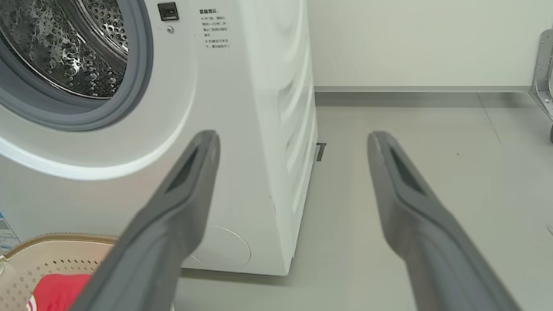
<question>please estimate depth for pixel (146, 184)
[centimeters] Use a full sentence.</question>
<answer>The distance from the camera to pixel (146, 184) is 58.9 cm.</answer>
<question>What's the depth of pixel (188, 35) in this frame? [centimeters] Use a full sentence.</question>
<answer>The distance between the lens and pixel (188, 35) is 46.1 cm.</answer>
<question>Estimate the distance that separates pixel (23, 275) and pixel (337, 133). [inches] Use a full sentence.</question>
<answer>Between pixel (23, 275) and pixel (337, 133), the distance is 31.9 in.</answer>
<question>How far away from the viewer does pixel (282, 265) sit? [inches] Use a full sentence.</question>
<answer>Looking through the camera, pixel (282, 265) is about 25.7 in away.</answer>
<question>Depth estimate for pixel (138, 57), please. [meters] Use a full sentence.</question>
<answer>In this image, the depth of pixel (138, 57) is roughly 0.487 m.</answer>
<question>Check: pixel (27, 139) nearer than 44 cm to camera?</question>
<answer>nope</answer>
